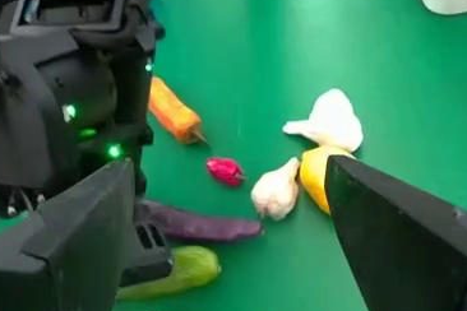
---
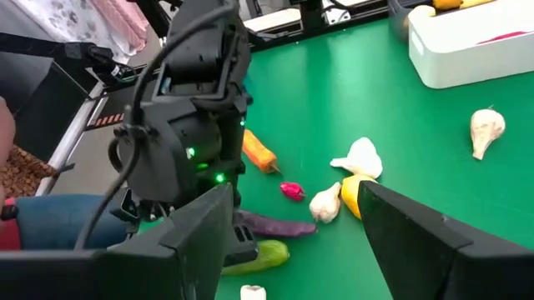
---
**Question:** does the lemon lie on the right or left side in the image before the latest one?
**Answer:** Right.

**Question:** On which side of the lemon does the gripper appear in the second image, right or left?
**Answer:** Left.

